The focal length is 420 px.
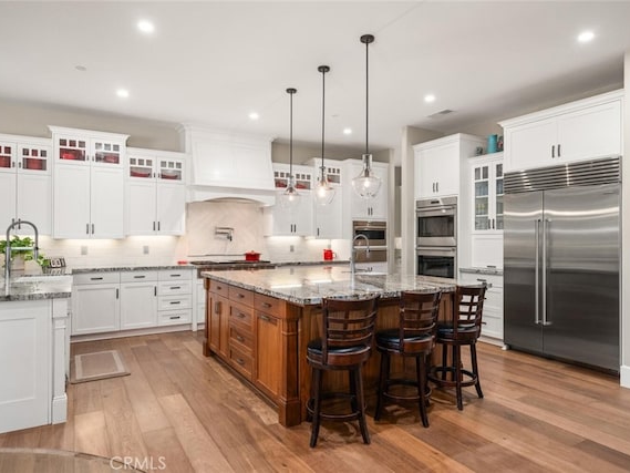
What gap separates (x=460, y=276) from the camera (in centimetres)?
562

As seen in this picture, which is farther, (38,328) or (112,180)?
(112,180)

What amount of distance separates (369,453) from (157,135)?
545cm

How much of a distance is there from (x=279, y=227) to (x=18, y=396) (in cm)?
447

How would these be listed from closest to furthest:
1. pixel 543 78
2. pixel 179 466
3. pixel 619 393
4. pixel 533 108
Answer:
1. pixel 179 466
2. pixel 619 393
3. pixel 543 78
4. pixel 533 108

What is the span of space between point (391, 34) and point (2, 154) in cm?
472

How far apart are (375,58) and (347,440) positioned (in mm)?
3272

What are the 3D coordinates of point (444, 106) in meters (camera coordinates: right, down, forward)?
(1.67, -1.66, 5.40)

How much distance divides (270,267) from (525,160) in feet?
12.4

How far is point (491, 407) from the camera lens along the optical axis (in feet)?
10.7

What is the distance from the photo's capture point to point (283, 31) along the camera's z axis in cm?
348

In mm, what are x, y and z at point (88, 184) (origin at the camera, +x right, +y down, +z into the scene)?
(-2948, -676, 5585)

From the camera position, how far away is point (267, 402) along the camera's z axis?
3360 mm

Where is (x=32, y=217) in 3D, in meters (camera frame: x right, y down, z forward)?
(-3.48, -0.23, 5.32)

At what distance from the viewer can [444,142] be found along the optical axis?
19.1 ft

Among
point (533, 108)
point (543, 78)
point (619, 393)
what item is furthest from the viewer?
point (533, 108)

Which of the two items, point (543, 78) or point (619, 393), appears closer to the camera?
point (619, 393)

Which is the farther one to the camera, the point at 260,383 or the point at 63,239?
the point at 63,239

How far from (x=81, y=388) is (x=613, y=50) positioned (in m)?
5.57

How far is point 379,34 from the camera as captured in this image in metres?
3.54

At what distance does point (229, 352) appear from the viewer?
13.4 ft

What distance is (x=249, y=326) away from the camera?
3.62 meters

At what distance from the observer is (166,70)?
14.0 ft
